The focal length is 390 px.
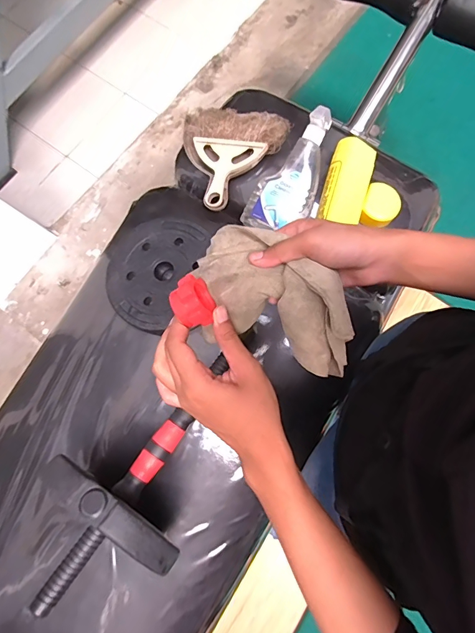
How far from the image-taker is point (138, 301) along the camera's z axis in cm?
56.5

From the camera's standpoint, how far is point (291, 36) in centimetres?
135.9

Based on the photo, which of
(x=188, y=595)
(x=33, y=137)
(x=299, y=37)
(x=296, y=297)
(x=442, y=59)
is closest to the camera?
(x=296, y=297)

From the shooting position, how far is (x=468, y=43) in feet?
2.461

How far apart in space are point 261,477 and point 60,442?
15.17 inches

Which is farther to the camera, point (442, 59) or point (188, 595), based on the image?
point (442, 59)

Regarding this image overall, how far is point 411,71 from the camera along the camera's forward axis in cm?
116.1

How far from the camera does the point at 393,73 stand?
2.517 ft

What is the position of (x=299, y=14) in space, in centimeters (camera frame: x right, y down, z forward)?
(23.5, -112.7, 136.7)

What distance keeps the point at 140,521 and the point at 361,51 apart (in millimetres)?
1524

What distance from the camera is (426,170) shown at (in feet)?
4.395

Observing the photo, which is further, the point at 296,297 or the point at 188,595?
the point at 188,595

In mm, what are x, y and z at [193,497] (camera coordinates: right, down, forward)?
(-58, 249, 557)

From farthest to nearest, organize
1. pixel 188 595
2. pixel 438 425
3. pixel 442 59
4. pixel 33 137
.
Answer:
pixel 33 137, pixel 442 59, pixel 188 595, pixel 438 425

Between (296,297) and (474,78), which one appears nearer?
(296,297)

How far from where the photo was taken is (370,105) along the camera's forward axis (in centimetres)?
78.4

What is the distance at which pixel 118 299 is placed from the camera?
0.571m

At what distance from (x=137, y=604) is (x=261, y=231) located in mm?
526

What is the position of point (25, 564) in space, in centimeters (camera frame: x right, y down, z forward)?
(-28.3, 33.4, 57.1)

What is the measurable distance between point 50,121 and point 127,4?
2.345ft

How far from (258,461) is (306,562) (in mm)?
80

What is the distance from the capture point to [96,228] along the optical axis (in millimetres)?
1305

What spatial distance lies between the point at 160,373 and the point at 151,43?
1.975 metres
